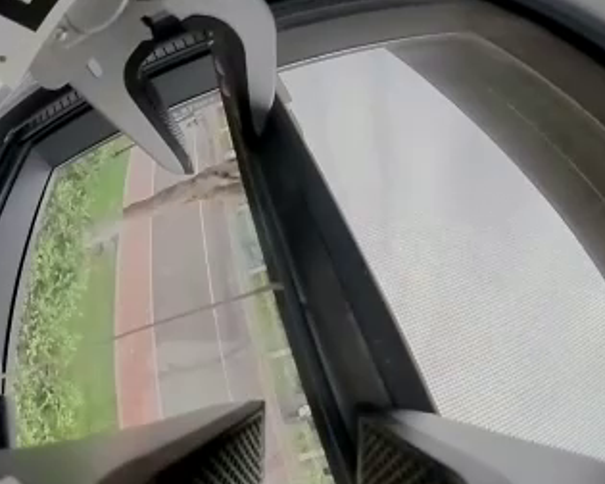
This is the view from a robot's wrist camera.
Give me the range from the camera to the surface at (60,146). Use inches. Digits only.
13.9
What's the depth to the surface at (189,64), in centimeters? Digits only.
34.1
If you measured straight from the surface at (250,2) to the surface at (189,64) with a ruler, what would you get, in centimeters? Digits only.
30.4
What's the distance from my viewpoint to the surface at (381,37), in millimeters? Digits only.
359
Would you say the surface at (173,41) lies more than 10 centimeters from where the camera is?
Yep.
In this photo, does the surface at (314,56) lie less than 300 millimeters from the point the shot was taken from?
Nope.
